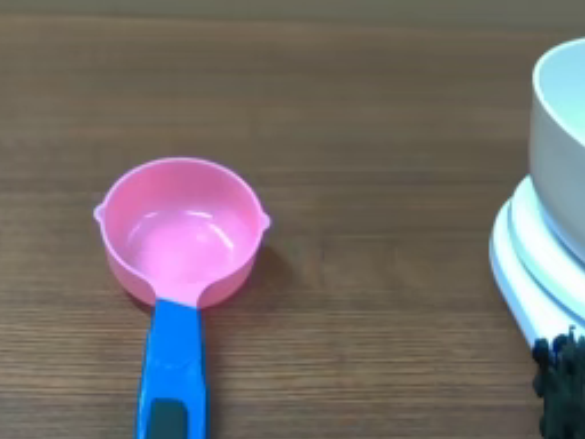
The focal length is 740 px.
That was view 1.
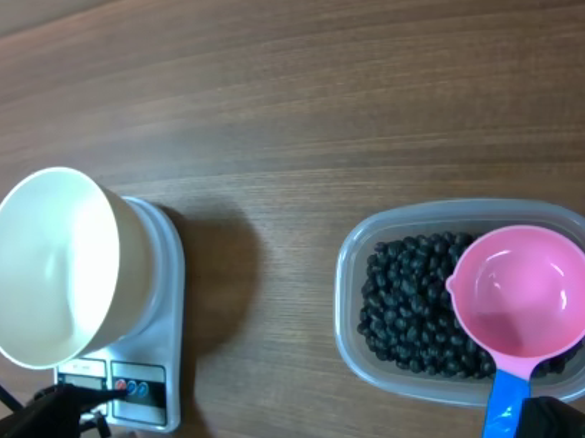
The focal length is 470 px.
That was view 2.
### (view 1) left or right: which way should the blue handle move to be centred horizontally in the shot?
Right

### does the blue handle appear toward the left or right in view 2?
Right

